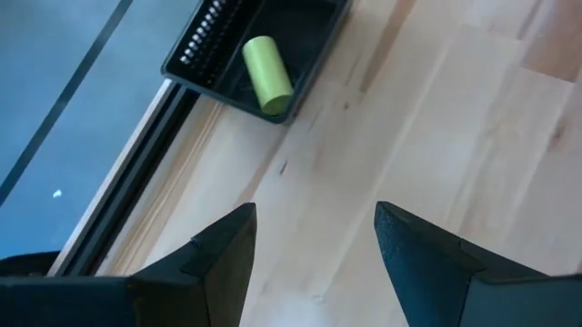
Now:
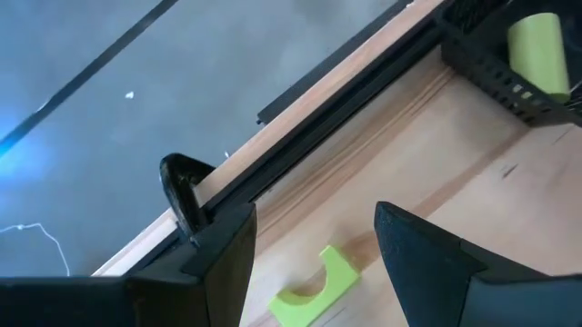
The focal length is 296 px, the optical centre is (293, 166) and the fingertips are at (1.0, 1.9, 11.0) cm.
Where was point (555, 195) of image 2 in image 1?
[323, 173]
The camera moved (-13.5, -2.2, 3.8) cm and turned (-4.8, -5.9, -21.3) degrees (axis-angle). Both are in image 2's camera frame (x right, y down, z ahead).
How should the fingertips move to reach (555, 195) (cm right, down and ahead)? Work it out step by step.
Match in image 1: (323, 173)
Lens distortion: small
With the camera's turn undone = (323, 173) rotated by (4.8, 5.9, 21.3) degrees = (353, 165)
Parallax in x = 353 - 555 = -202 px
Pixels from centre = 353 - 293 = 60 px
Depth = (focal length * move right - pixels from centre * move ahead) / parallax = (296 * (-13.5) - 60 * 3.8) / (-202) = (-3996 - 228) / (-202) = -4224 / (-202) = 20.9 cm
Right of the camera ~ 18.8 cm
Down from the camera ~ 2.1 cm
From the fingertips = (right, down, depth) - fingertips = (18.8, 2.1, 20.9) - (1.0, 1.9, 11.0) = (17.8, 0.2, 9.9) cm
Is that point where the fingertips would close? no
